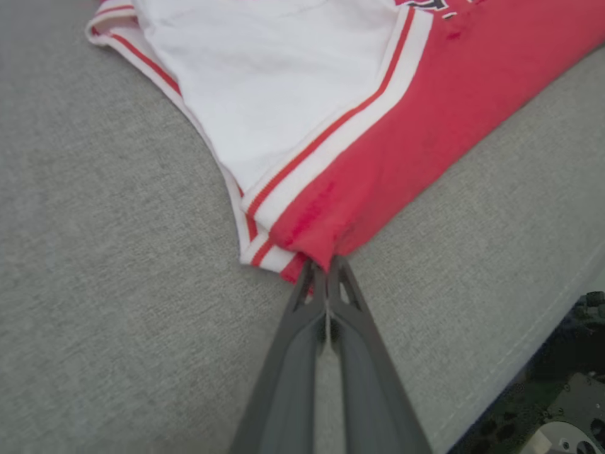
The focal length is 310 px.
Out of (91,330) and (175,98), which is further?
(175,98)

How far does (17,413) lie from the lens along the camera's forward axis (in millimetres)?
96

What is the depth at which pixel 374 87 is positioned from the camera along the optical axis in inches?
6.00

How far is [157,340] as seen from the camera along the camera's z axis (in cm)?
11.0

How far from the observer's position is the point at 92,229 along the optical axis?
121mm

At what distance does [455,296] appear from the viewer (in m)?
0.130

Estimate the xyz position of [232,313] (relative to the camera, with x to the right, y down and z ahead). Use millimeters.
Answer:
(-26, 33, 117)

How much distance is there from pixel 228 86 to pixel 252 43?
0.025 m

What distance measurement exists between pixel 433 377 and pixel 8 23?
0.868 feet

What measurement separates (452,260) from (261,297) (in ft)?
0.286

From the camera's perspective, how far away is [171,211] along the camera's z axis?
0.128 meters

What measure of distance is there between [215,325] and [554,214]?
17.9 centimetres

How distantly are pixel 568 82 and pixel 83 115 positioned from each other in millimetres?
294

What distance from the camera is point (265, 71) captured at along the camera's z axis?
5.86 inches

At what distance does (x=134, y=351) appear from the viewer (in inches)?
4.24

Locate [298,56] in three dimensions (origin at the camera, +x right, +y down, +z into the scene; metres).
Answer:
(-0.002, -0.082, 0.152)

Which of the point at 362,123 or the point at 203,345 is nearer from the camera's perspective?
the point at 203,345

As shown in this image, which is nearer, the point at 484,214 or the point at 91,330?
the point at 91,330

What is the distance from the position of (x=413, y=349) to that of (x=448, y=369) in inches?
0.69

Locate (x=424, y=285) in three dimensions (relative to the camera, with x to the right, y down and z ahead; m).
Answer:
(0.053, 0.026, 0.130)

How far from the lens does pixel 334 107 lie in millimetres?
146
